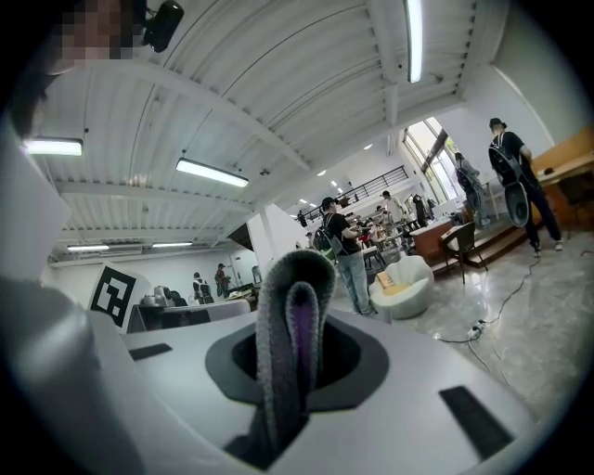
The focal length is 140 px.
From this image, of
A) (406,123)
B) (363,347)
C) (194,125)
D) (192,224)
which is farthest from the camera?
(192,224)

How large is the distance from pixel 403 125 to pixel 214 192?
410.1cm

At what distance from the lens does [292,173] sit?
3063mm

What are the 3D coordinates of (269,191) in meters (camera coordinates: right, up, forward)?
(-0.782, 1.187, 3.412)

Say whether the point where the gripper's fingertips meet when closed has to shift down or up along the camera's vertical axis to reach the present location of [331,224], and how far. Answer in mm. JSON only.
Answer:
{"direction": "up", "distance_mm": 231}

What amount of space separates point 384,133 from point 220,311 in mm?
3364

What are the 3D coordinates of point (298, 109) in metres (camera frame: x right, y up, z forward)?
(-0.030, 1.820, 1.557)

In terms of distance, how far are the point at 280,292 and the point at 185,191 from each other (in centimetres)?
328.7

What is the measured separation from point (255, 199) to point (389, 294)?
362.6 cm

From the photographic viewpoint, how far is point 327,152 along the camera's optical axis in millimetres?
2659

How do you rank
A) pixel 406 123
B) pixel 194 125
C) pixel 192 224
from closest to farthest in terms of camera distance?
pixel 194 125, pixel 406 123, pixel 192 224

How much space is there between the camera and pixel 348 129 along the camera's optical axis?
2169mm

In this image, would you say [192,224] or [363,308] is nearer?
[363,308]

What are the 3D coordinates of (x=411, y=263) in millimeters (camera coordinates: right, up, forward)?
(1387, -321, 1469)

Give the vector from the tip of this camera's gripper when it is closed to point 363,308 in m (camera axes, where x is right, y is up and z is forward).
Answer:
(0.805, -0.839, 1.480)

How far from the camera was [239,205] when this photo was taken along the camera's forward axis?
11.325ft

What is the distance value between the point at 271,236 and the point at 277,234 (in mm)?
290

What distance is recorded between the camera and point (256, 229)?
4.271 m

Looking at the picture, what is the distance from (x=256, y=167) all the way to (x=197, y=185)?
3.989 feet

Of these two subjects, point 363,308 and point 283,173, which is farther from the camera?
point 283,173

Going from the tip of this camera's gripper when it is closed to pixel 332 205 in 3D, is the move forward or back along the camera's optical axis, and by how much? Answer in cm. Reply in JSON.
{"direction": "forward", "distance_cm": 178.2}

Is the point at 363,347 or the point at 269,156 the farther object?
the point at 269,156

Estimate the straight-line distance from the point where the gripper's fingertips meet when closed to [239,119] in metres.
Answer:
2.099

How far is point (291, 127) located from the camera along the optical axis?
1854mm

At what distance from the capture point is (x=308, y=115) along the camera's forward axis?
1.704m

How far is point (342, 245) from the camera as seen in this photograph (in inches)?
66.09

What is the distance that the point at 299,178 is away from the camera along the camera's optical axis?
3.021 m
